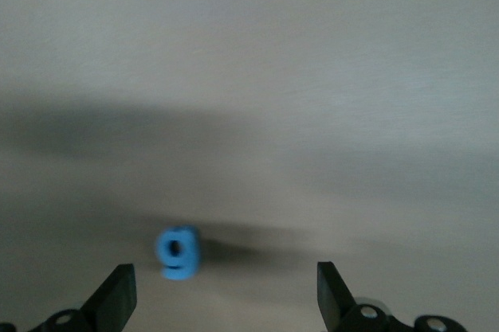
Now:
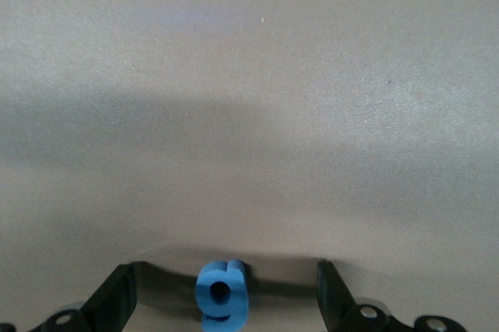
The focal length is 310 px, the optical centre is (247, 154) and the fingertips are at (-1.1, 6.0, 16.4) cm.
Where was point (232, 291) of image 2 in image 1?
[184, 247]
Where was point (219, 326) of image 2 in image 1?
[174, 272]
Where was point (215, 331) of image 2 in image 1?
[171, 276]
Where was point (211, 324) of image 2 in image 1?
[168, 271]
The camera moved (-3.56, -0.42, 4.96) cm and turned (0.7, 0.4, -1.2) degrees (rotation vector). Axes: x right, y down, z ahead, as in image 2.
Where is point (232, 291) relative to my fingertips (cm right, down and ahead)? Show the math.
Match in image 1: (184, 247)
Lens distortion: small
With the camera's turn undone = (184, 247) rotated by (-0.7, -0.4, 1.2) degrees = (180, 250)
Shift in x = 180 - 232 = -52 px
Pixels from centre = 180 - 247 = -67 px
Depth = (focal length * move right - pixels from centre * move ahead) / shift = (310 * (-3.56) - (-67) * 4.96) / (-52) = (-1103.6 - (-332.32)) / (-52) = -771.28 / (-52) = 14.8 cm
Right of the camera = (x - centre x) * depth / focal length = (232 - 247) * 14.8 / 310 = -0.7 cm
Down from the camera = (y - centre y) * depth / focal length = (291 - 154) * 14.8 / 310 = 6.5 cm
Offset = (right, down, depth) - fingertips = (-0.7, 6.5, 14.8) - (-1.1, 6.0, 16.4) = (0.4, 0.5, -1.6) cm
Between the fingers? yes
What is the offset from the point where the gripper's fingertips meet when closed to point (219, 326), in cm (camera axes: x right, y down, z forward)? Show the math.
Match in image 1: (174, 272)
Lens distortion: small
With the camera's turn undone = (174, 272) rotated by (-0.7, -0.4, 1.2) degrees = (169, 275)
Shift in y = 275 - 326 = -51 px
Pixels from centre = 275 - 154 = 121 px
Depth = (focal length * move down - pixels from centre * move ahead) / shift = (310 * (-0.42) - 121 * 4.96) / (-51) = (-130.2 - 600.16) / (-51) = -730.36 / (-51) = 14.3 cm
Right of the camera = (x - centre x) * depth / focal length = (219 - 247) * 14.3 / 310 = -1.3 cm
Down from the camera = (y - centre y) * depth / focal length = (326 - 154) * 14.3 / 310 = 7.9 cm
Offset = (right, down, depth) - fingertips = (-1.3, 7.9, 14.3) - (-1.1, 6.0, 16.4) = (-0.2, 1.9, -2.1) cm
Between the fingers? maybe
